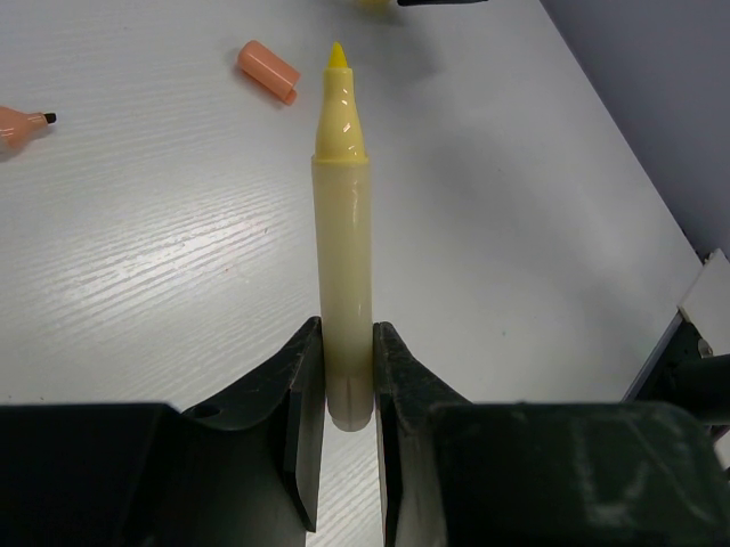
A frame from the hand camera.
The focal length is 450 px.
Checking: how far is point 672,223 from point 681,254? (in mm)
=> 45
Where along the depth axis is point 672,223, counting from the camera? (in mm)
=> 582
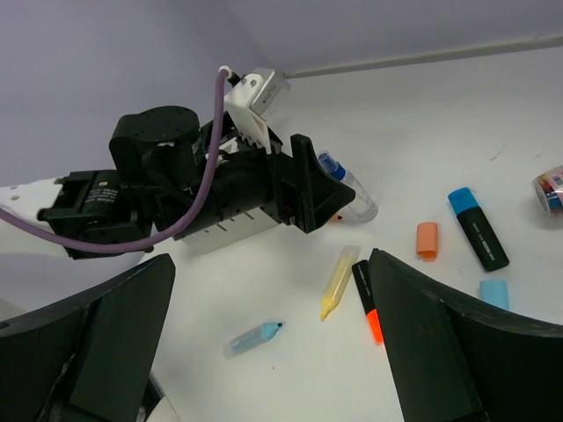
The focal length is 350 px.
Checking: how far is point 25,100 from point 163,59? (in mm)
=> 289
Where along the depth axis is point 381,102, counting from the camera? (in mm)
=> 613
